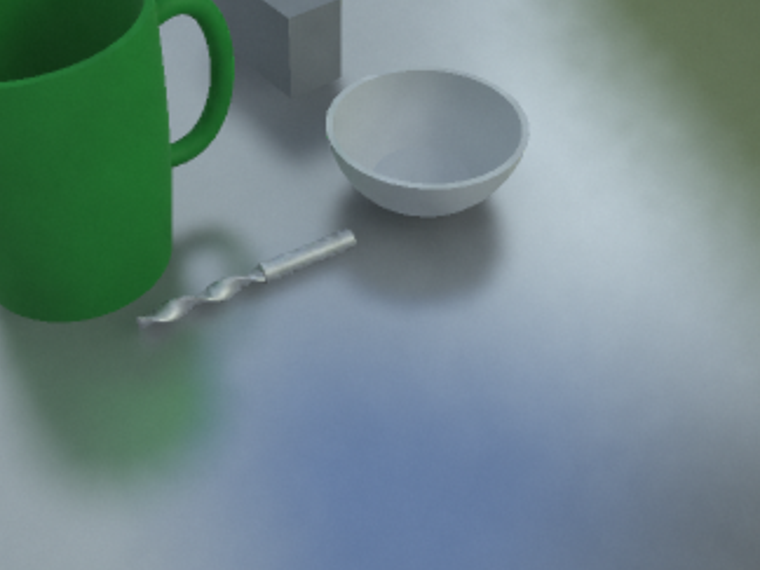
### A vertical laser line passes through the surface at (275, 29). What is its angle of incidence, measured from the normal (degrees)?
90 deg

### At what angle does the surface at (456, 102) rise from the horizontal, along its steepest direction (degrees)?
67 deg

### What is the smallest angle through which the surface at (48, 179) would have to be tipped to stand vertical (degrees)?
3 deg

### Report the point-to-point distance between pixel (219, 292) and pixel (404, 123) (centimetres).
12.6 cm

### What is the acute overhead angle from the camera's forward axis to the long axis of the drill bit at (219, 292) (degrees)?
55 deg

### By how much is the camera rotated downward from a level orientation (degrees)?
46 deg

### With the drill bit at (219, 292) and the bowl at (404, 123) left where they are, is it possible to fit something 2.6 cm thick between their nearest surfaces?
Nope

